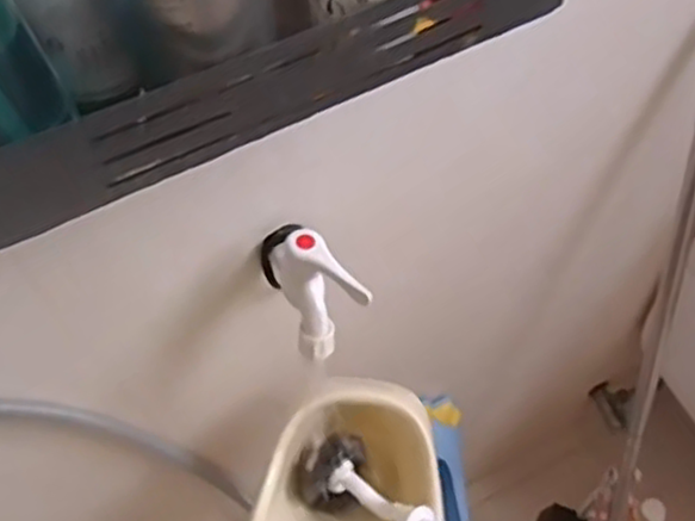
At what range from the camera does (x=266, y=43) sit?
0.34 metres

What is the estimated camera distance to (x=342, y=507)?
2.448 feet

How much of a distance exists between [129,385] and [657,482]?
0.99 m

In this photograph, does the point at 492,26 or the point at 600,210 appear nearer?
the point at 492,26

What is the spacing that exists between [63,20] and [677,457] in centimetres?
126.8

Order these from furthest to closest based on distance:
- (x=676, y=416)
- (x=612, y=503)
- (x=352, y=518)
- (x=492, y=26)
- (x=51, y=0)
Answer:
(x=676, y=416) > (x=612, y=503) > (x=352, y=518) > (x=492, y=26) > (x=51, y=0)

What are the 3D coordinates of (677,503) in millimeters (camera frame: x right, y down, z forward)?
(539, 398, 1316)

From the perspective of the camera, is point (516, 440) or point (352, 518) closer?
point (352, 518)

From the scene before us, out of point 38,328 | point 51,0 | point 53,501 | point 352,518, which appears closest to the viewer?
point 51,0

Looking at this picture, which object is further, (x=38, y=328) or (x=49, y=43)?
(x=38, y=328)

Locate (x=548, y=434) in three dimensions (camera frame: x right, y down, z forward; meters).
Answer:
(0.347, 0.299, 1.402)

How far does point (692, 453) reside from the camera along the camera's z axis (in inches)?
52.26

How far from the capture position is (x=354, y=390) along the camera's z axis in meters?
0.69

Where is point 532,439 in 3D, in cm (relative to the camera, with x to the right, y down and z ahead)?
(31.9, 30.8, 140.7)

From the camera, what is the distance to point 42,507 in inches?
33.83

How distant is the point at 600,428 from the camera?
137.3 centimetres

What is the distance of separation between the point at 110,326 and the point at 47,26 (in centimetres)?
31.8

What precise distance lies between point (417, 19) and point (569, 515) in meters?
0.99

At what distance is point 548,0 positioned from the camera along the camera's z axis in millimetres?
388

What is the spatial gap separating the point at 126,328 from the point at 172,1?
37.1 centimetres

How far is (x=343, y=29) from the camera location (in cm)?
33.2

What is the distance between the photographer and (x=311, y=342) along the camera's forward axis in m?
0.59

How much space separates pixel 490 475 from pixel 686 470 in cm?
32.4
